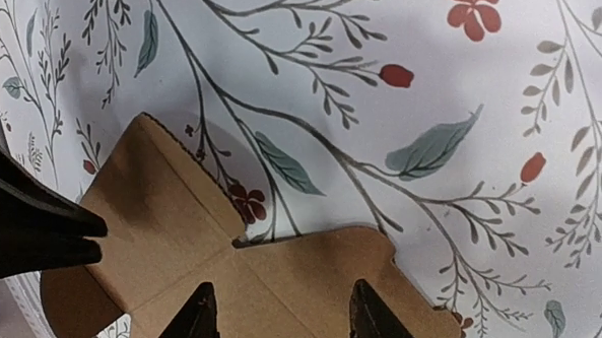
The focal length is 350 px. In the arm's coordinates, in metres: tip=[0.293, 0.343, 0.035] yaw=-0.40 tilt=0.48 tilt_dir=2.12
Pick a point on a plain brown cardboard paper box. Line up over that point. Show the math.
Plain brown cardboard paper box: at (282, 292)
Spot straight below the gripper: (304, 265)
Gap right in the picture ≈ -0.008 m
Gap up in the picture ≈ -0.014 m
Picture right, in the arm's axes = (cos(yaw), sin(yaw)) = (cos(-0.40), sin(-0.40)) = (0.921, -0.389)
Picture up, in the arm's axes = (-sin(yaw), cos(yaw)) = (0.389, 0.921)
Move = gap right × picture right + gap up × picture up = -0.008 × (0.921, -0.389) + (-0.014) × (0.389, 0.921) = (-0.013, -0.010) m
New position = tip + move = (0.293, 0.343) + (-0.013, -0.010) = (0.280, 0.333) m
Length of the move = √((-0.013)² + (-0.010)²) = 0.016 m
Lined up already (within 0.02 m)? 0.016 < 0.02, so yes
